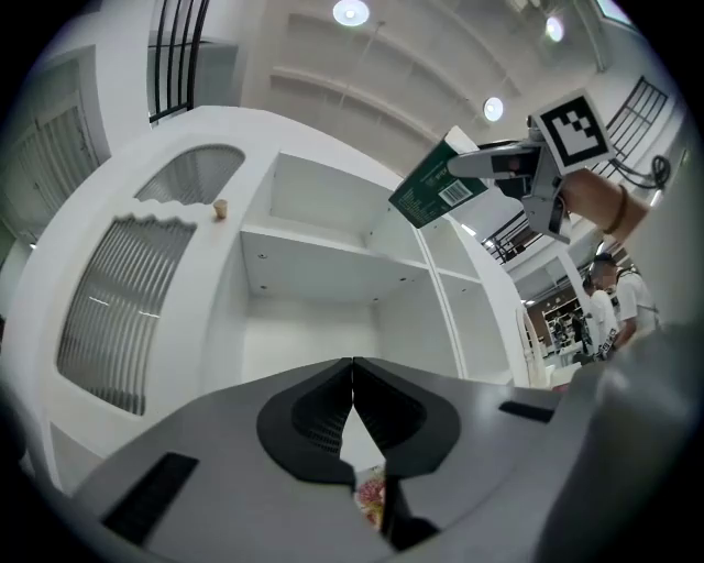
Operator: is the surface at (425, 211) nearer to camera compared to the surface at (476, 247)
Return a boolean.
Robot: true
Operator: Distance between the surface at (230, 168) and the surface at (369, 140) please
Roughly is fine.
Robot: around 4.77 meters
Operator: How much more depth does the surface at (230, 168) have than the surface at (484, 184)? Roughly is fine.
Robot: around 0.09 meters
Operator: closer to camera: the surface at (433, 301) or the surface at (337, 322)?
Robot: the surface at (433, 301)
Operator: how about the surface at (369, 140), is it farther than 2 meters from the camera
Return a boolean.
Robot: true
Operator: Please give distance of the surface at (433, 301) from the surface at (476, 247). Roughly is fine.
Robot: around 1.66 meters
